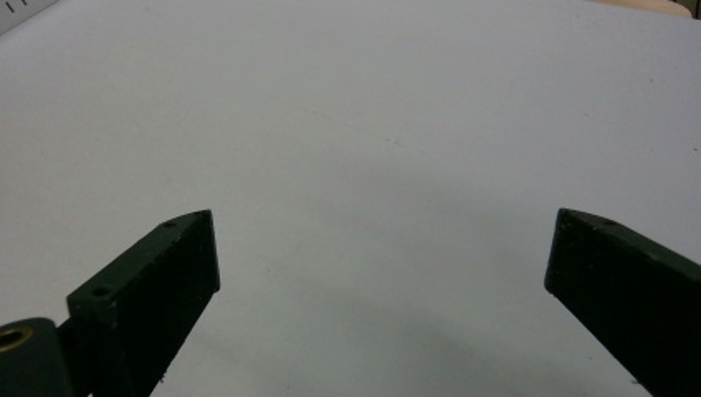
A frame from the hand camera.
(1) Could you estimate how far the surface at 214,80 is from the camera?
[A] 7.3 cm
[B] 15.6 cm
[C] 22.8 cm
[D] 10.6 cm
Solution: [C] 22.8 cm
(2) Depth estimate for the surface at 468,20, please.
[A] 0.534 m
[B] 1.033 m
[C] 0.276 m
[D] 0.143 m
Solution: [C] 0.276 m
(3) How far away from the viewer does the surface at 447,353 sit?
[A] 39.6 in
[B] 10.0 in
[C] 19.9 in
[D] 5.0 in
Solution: [D] 5.0 in
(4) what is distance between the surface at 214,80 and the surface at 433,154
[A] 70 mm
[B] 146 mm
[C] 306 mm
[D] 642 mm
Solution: [B] 146 mm
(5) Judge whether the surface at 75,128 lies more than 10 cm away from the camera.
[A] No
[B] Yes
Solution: [B] Yes
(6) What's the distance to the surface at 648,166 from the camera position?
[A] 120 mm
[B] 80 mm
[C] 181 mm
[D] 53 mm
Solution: [C] 181 mm
